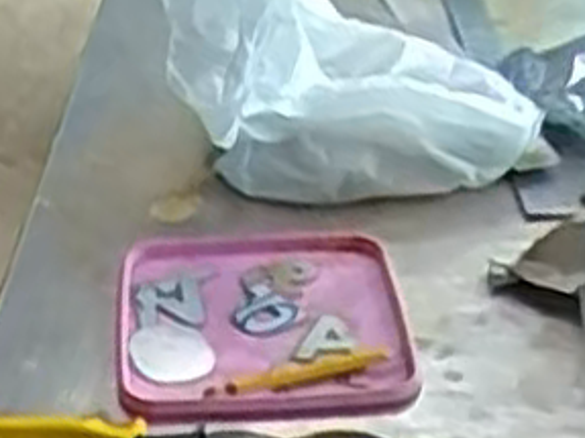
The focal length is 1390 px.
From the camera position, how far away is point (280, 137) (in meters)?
1.078

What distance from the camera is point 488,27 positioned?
4.490ft

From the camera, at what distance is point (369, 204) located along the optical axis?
3.477ft

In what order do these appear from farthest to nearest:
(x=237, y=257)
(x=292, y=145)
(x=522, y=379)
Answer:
(x=292, y=145) > (x=237, y=257) > (x=522, y=379)

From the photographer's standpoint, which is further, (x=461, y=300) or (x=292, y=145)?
(x=292, y=145)

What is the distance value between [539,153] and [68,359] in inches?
17.60

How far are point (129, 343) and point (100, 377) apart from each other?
47mm

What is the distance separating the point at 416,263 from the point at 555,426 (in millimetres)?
205

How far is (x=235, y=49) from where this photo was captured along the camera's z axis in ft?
3.361

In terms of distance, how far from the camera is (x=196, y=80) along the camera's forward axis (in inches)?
38.86

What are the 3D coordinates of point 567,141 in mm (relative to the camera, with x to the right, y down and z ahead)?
(232, -65, 1177)

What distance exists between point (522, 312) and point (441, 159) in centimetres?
18.1

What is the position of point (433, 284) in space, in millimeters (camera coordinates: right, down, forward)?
(100, 46, 985)

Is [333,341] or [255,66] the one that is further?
[255,66]

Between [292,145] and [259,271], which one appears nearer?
[259,271]

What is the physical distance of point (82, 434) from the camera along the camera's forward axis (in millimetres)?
787

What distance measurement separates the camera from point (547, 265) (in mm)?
959

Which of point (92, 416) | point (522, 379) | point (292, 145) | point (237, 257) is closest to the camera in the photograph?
point (92, 416)

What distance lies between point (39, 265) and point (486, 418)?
0.334m

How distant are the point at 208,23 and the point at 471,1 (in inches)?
16.20

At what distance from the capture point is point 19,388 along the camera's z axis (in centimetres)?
85.7

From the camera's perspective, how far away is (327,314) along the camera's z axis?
91.4cm

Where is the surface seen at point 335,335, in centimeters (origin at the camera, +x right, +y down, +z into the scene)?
(2.8, 7.5, 90.0)
